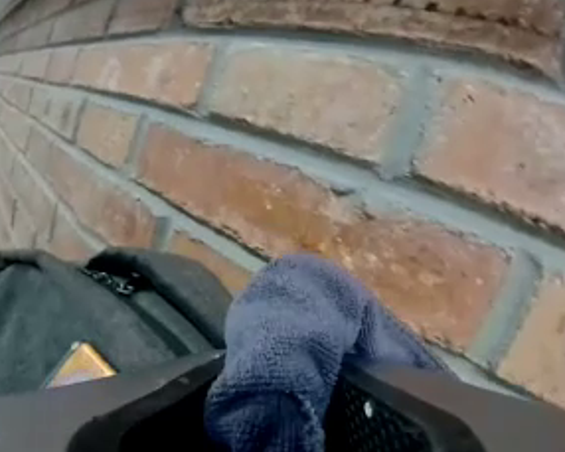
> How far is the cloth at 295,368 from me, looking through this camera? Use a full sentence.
The photo places the cloth at 295,368 at a depth of 77 mm.
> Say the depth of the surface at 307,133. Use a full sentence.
From the viewpoint of this photo, the surface at 307,133 is 135 mm away.
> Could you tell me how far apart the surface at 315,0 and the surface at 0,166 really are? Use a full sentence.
Taking depth into account, the surface at 315,0 and the surface at 0,166 are 654 mm apart.
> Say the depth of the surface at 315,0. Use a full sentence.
In this image, the depth of the surface at 315,0 is roughly 131 mm.
